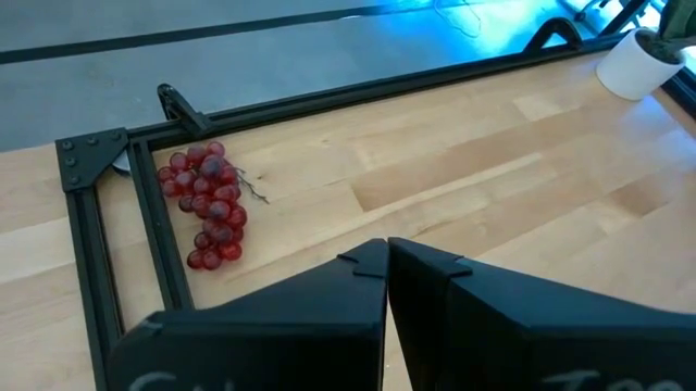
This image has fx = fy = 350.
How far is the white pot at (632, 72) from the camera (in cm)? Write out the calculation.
Actual size ≈ 9.6 cm
Opposite edges: (617, 44), (659, 85)
Size in pixels = √((659 - 617)² + (85 - 44)²) = 59 px
Depth = focal length × actual size / size in pixels = 350 × 9.6 / 59 = 56.9 cm
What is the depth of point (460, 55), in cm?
201.4
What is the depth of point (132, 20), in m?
1.638
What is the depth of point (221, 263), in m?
0.312
